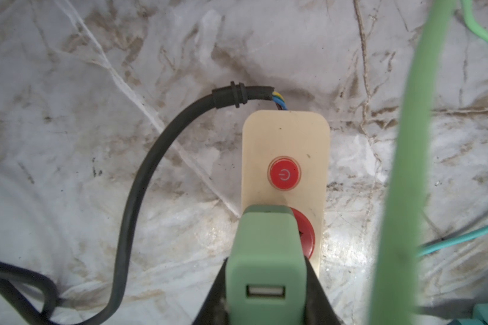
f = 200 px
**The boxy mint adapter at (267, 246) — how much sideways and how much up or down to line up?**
right by 0.0 centimeters, then up by 2.8 centimeters

